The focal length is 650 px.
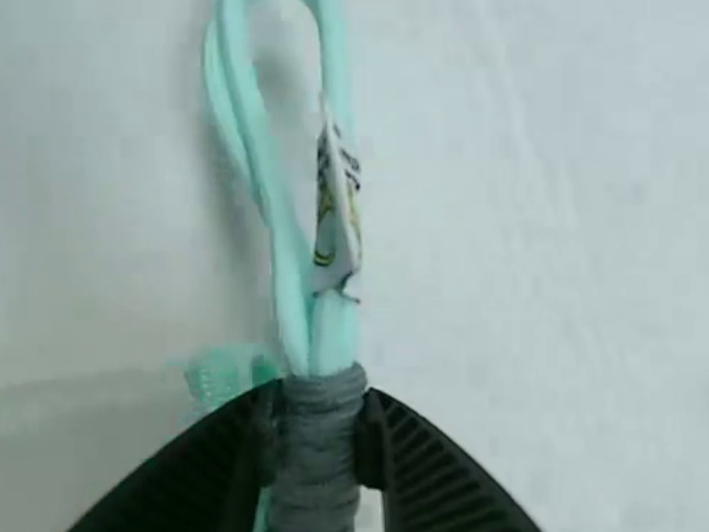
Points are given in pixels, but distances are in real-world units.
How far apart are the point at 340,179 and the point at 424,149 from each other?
0.211ft

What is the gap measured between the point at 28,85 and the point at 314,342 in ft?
0.441

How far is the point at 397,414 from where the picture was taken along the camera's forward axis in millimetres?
125

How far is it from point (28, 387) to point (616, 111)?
18.7 cm

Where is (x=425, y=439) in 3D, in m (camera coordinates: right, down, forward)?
(0.013, 0.031, 0.115)

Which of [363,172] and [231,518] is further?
[363,172]

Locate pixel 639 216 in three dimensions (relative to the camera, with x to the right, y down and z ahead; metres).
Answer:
(0.075, -0.013, 0.174)

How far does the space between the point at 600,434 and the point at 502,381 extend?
29 millimetres

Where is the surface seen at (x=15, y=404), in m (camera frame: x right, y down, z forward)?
(-0.104, 0.043, 0.197)

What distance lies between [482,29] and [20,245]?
149 millimetres

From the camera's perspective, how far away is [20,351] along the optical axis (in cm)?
19.7

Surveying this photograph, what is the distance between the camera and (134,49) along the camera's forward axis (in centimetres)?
19.4

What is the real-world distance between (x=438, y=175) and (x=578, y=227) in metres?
0.040

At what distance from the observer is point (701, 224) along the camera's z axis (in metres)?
0.172

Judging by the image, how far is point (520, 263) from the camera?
0.178 metres

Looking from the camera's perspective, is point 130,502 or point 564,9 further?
point 564,9

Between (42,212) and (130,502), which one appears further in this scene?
(42,212)

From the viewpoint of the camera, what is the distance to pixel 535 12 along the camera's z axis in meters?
0.179

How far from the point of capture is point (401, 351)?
0.182 m

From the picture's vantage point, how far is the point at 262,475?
0.113 meters

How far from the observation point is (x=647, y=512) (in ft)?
0.562
